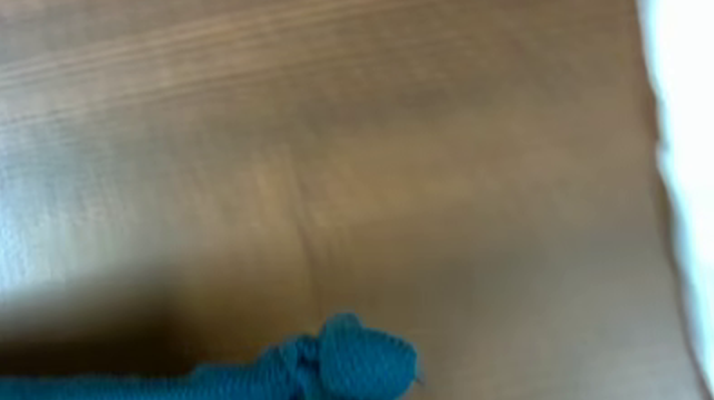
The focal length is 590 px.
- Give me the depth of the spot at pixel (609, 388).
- 20.0 centimeters
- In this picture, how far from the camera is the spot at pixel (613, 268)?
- 19.5 centimeters
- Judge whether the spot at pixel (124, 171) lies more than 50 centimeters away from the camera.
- Nope
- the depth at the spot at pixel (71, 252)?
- 19.5 centimeters
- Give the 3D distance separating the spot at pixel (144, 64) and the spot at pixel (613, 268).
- 16.7 centimeters
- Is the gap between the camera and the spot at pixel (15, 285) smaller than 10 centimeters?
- Nope
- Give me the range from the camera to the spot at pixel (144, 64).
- 18.8 centimeters
